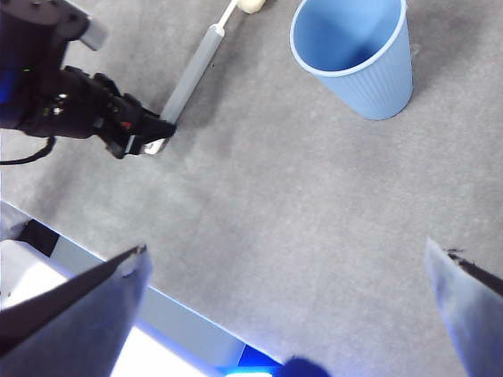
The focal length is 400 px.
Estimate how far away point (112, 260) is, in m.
0.11
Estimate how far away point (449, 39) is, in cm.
35.5
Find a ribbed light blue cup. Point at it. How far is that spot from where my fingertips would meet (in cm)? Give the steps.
Where the fingertips would meet: at (292, 255), depth ≈ 13.4 cm
Ribbed light blue cup: at (350, 31), depth ≈ 34.4 cm
Ahead = object depth - fingertip depth = 34.4 - 13.4 = 21.0 cm
Right of the fingertips ≈ 4.9 cm
Down from the fingertips ≈ -15.1 cm
Total distance = √(ahead² + right² + down²) = √(21.0² + 4.9² + (-15.1)²) = 26.3 cm
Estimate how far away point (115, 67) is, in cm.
54.7
